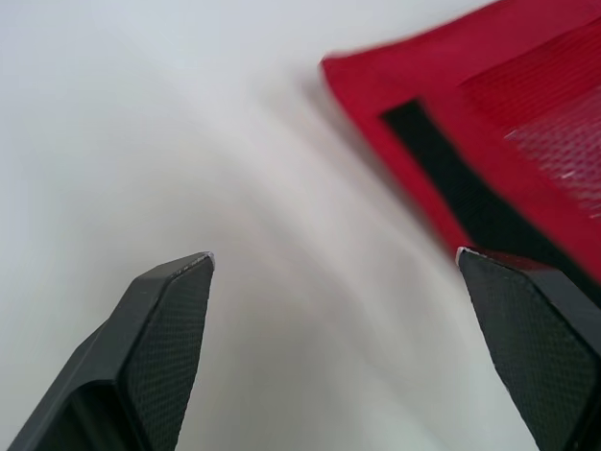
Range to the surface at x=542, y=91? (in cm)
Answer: Around 15.7 cm.
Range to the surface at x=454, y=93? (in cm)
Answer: Around 14.3 cm.
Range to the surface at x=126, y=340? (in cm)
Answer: Around 6.0 cm.
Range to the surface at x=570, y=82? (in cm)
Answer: Around 15.9 cm.
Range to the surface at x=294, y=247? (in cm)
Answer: Around 12.8 cm.
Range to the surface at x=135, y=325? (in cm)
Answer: Around 6.2 cm.
